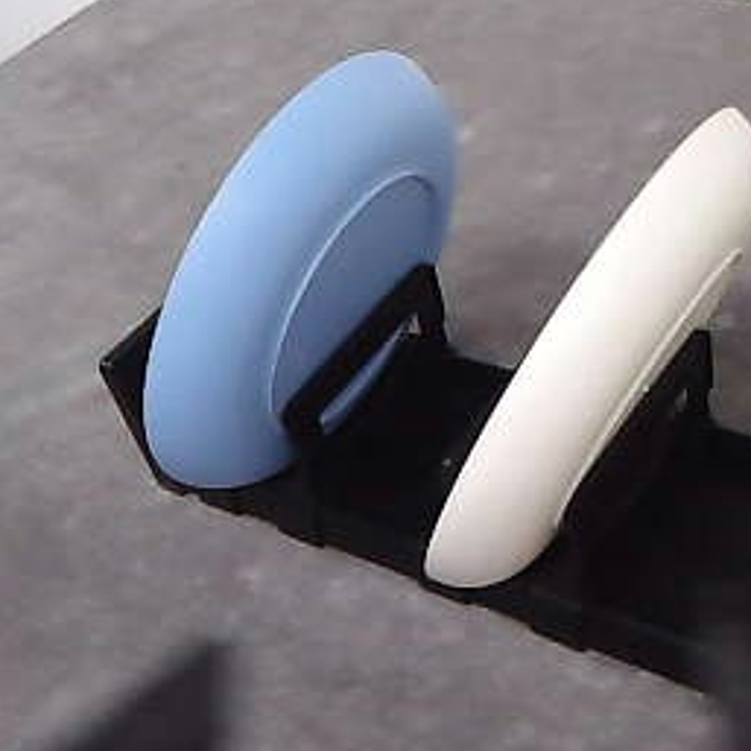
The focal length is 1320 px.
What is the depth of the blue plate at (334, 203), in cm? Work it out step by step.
Actual size: about 18.1 cm
Opposite edges: (159, 456), (429, 82)
Apparent size = sqrt((429 - 159)^2 + (456 - 82)^2) = 461 px
Depth = focal length * actual size / apparent size = 1320 * 18.1 / 461 = 51.8 cm
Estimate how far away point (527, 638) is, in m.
0.513
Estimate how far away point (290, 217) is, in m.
0.470
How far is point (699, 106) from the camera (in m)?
0.767
